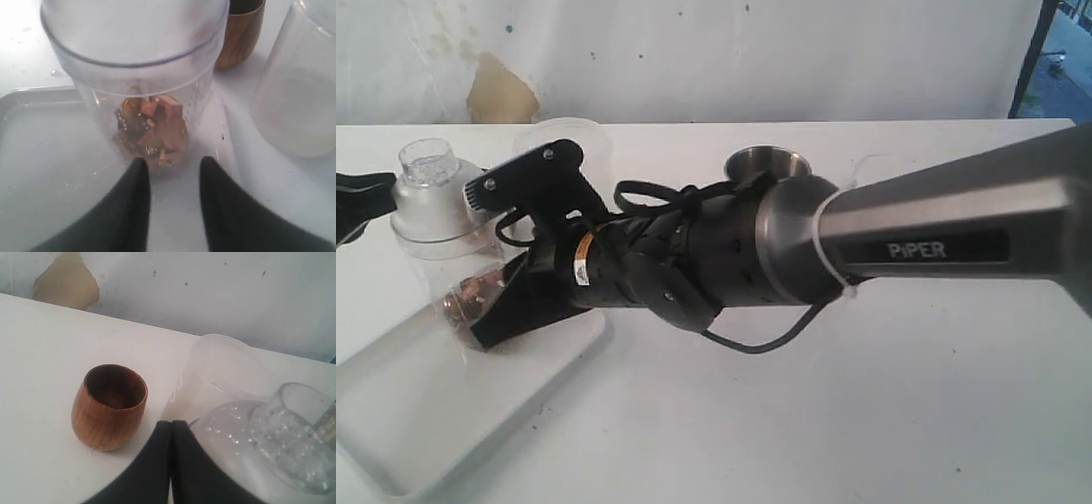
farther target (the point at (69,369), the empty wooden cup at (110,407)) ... The point at (69,369)
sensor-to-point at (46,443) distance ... 27.3 centimetres
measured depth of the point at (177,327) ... 61.1 centimetres
